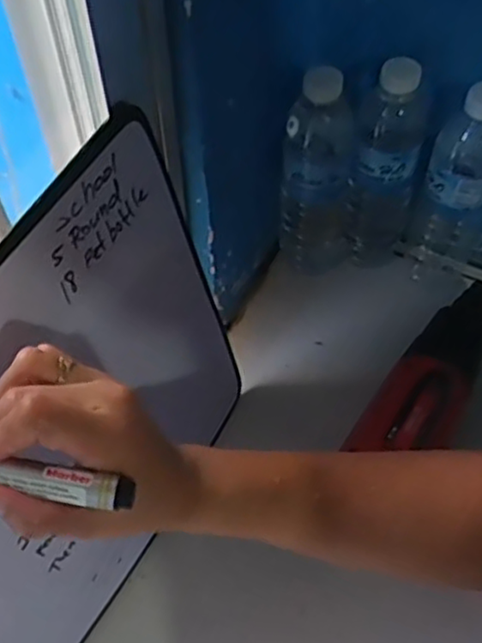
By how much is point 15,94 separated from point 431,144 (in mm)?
344

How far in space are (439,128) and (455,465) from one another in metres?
0.317

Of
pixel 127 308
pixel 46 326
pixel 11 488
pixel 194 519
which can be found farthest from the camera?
pixel 127 308

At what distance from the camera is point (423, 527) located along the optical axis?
379 millimetres

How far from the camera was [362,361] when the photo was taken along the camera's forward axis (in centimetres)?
65.3

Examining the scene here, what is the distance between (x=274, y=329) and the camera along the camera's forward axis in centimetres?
68.1

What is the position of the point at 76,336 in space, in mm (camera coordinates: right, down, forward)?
(-100, 10, 418)

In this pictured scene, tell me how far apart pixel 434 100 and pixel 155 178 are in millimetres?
255

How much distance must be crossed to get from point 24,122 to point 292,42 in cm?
22.9

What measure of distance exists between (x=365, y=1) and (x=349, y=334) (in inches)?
10.96

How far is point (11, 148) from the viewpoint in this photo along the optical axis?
591 millimetres

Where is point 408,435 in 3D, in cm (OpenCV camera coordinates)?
(12.9, 8.9, 52.8)

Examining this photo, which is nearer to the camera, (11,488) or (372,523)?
(11,488)

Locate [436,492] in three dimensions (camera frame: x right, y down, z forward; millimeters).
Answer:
(110, 96, 381)

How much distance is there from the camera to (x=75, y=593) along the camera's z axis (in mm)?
476

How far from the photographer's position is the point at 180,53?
45.4cm

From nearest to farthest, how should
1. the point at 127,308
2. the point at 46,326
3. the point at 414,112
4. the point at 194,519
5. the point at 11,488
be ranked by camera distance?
the point at 11,488 → the point at 194,519 → the point at 46,326 → the point at 127,308 → the point at 414,112

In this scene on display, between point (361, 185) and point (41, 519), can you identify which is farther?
point (361, 185)

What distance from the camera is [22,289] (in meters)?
0.374

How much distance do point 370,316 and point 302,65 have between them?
0.232 meters

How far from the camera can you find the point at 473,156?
58.9cm

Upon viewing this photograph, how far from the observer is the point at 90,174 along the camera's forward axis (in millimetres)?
405

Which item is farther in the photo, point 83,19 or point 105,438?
point 83,19
